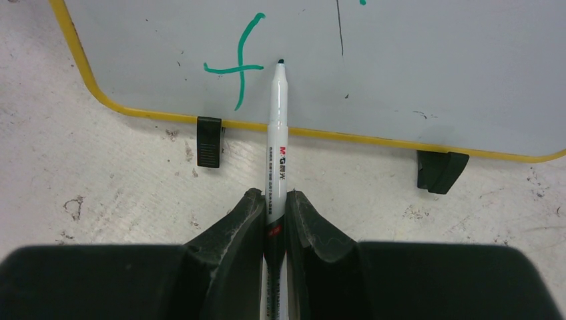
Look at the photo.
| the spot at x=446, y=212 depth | 207 millimetres. |
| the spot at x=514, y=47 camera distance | 134 millimetres. |
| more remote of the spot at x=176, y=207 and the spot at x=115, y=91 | The spot at x=176, y=207. |
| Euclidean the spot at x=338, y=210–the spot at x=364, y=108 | 72 millimetres. |
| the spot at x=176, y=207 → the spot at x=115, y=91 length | 77 millimetres. |
